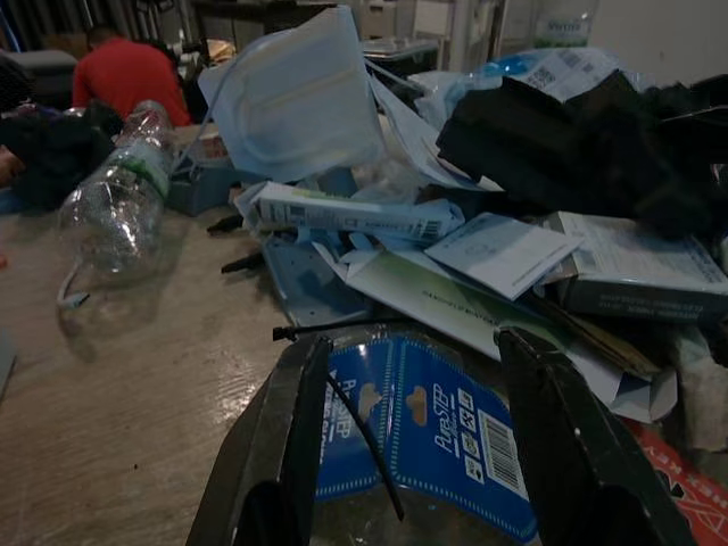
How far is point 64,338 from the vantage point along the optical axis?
271 millimetres

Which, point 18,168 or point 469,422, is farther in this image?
point 18,168

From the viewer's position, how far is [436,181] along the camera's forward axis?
11.67 inches

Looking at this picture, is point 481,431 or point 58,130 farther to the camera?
point 58,130

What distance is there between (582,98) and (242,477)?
31.8 centimetres

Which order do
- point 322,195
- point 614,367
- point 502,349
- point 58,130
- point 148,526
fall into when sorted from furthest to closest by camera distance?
1. point 58,130
2. point 322,195
3. point 614,367
4. point 148,526
5. point 502,349

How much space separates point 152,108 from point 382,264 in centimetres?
31.8

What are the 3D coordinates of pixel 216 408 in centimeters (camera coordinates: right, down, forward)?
(-7.4, 6.7, 22.6)

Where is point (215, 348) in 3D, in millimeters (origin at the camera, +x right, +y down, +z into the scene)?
(-87, 44, 264)

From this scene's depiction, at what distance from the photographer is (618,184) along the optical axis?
10.91 inches

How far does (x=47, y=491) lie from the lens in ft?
0.620

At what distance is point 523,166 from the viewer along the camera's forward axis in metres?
0.294

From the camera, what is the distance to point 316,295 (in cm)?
28.8

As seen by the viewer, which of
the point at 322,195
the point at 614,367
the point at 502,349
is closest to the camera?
the point at 502,349

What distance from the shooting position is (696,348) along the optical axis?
0.234m

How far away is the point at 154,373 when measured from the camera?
246mm

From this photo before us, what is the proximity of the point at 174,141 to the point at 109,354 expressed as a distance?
25.4 cm

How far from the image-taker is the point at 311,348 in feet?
0.310

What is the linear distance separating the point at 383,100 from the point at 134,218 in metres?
0.195

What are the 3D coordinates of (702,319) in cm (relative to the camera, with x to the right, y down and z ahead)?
(17.4, 2.5, 24.0)

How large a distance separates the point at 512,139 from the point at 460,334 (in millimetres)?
132

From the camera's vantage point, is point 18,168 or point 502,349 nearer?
point 502,349

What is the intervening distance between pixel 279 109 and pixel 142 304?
0.620ft
